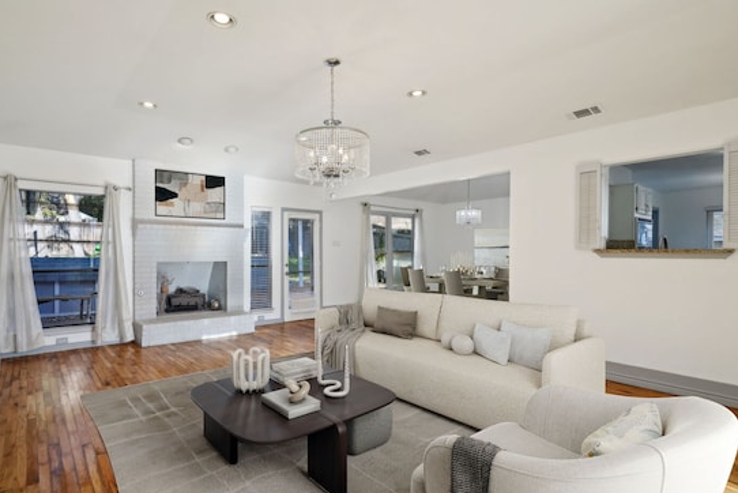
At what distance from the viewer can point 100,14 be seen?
97.0 inches

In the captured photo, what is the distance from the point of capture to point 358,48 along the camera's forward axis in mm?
2935

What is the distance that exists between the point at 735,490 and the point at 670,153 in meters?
2.94

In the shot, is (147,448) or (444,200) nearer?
(147,448)

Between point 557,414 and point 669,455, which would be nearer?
point 669,455

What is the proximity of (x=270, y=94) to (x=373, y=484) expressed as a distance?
3.31 metres

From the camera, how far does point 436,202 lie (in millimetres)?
9866

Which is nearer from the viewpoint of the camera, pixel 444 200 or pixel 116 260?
pixel 116 260

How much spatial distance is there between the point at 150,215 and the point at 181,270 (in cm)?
106

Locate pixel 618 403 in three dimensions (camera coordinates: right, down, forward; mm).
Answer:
(1043, 663, 1714)

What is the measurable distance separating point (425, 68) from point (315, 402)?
105 inches

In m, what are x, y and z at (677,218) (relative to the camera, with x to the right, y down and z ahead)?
(4.85, -0.43, 6.61)

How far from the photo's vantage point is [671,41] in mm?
2932

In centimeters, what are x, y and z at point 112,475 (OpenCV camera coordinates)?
(-152, 135, 219)

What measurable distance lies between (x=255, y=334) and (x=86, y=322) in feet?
7.67

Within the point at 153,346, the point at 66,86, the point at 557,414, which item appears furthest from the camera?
the point at 153,346

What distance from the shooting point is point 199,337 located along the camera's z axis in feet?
18.4

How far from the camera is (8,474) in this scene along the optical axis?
7.04ft

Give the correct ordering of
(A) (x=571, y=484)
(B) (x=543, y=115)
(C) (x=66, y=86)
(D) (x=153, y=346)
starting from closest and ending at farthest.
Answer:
1. (A) (x=571, y=484)
2. (C) (x=66, y=86)
3. (B) (x=543, y=115)
4. (D) (x=153, y=346)

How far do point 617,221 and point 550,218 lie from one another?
0.87 m

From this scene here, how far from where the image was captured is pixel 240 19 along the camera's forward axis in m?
2.55

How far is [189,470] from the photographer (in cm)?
225

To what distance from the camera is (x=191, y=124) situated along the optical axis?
14.7 feet
